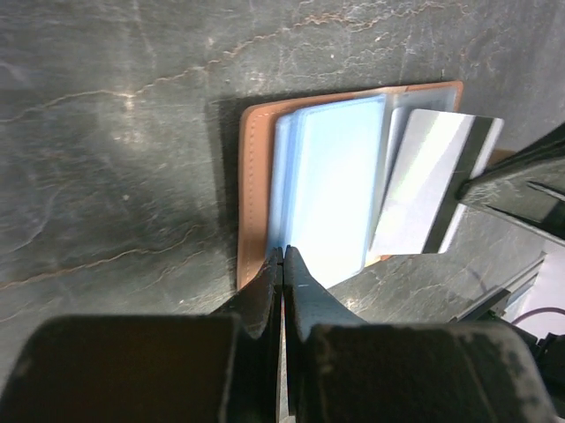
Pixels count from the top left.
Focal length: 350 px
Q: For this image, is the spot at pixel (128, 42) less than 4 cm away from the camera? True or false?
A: false
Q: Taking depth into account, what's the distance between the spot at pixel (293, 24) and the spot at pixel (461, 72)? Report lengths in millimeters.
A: 137
